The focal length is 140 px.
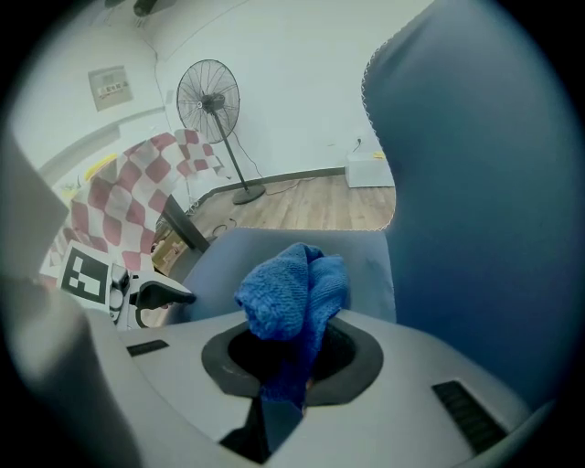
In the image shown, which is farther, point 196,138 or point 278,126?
point 278,126

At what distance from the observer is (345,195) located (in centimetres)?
113.9

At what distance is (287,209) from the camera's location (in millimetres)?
1158

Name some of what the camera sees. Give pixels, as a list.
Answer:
- backrest [483,184]
- crumpled blue microfibre cloth [292,292]

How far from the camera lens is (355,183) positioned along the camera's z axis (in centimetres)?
115.8

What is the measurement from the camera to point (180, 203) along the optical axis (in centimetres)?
151.2

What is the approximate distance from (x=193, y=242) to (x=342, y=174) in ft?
5.03

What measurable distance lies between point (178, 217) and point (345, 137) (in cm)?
152.8

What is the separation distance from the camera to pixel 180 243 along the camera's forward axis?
3.838 ft

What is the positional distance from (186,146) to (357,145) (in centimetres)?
143.2

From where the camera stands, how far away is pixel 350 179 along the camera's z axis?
114.6cm

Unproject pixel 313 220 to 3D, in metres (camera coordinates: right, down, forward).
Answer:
(0.115, -0.099, 0.984)

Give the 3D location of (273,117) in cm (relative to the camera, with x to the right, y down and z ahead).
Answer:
(-23.6, -118.5, 114.3)

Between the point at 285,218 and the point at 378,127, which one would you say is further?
the point at 285,218

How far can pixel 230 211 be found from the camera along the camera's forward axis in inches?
54.52

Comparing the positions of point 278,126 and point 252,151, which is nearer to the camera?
point 278,126

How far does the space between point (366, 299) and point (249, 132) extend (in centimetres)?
176.6

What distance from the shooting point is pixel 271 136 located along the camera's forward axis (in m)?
1.29
